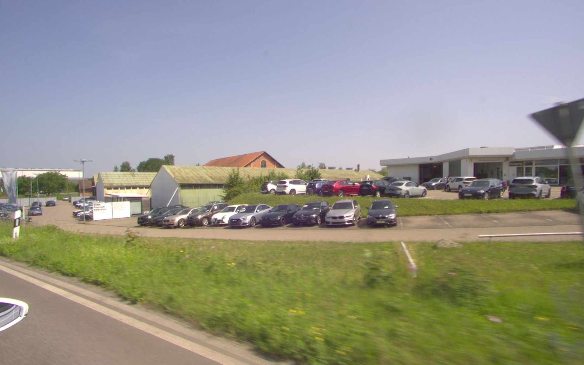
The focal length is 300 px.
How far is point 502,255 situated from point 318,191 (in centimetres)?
2021

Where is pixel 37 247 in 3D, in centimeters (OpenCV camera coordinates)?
(-607, 136, 712)

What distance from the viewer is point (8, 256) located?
7034 millimetres

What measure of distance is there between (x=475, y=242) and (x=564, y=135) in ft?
29.6

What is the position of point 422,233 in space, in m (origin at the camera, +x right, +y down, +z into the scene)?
(6.39, 2.16, 14.70)

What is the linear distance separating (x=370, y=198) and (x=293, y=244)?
532 inches

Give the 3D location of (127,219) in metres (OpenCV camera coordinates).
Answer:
(-20.35, 3.74, 36.94)

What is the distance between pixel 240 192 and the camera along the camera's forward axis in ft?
113

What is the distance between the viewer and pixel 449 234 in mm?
14104

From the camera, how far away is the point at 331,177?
227 feet

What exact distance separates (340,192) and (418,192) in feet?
21.7

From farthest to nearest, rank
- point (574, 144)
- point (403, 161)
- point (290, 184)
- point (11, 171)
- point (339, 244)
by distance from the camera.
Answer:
1. point (403, 161)
2. point (11, 171)
3. point (290, 184)
4. point (339, 244)
5. point (574, 144)

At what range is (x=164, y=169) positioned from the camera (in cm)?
5147

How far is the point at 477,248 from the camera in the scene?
10.2m

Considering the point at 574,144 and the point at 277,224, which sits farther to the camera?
the point at 277,224

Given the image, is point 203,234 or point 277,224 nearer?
point 203,234

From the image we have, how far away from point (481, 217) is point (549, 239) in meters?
7.00

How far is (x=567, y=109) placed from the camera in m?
3.28

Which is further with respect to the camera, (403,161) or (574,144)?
(403,161)

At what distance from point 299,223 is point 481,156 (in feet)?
114

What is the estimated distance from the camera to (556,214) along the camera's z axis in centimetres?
1773

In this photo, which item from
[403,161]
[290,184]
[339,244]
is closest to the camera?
[339,244]

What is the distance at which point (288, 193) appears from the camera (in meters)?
29.6
